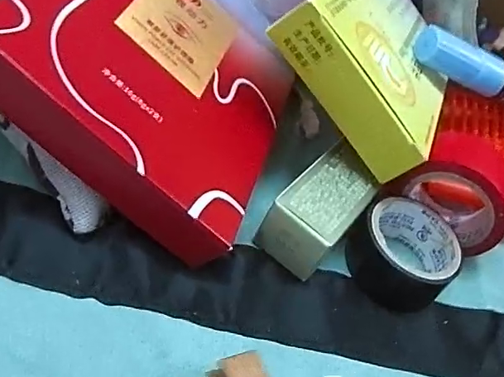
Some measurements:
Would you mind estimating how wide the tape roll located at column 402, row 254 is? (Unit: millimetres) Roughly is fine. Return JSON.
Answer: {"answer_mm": 37}
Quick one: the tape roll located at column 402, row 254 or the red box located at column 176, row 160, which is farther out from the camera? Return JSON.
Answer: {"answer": "tape roll"}
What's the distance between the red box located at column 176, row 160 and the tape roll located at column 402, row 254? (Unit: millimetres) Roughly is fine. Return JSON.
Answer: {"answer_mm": 89}
